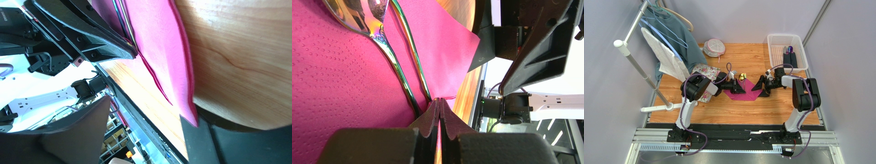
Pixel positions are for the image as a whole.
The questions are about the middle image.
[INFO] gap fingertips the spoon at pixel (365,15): 10.2 cm
